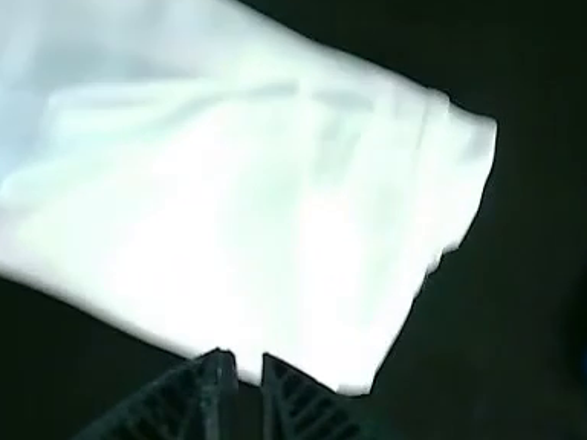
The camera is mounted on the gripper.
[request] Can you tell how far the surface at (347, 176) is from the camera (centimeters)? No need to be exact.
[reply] 26 cm
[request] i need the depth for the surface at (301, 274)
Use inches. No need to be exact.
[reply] 10 in
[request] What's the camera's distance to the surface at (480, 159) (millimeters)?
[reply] 265 mm
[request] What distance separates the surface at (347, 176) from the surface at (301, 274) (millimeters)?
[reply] 41 mm
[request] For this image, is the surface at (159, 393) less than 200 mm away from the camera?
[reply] yes
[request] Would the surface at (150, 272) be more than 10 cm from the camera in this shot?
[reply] yes
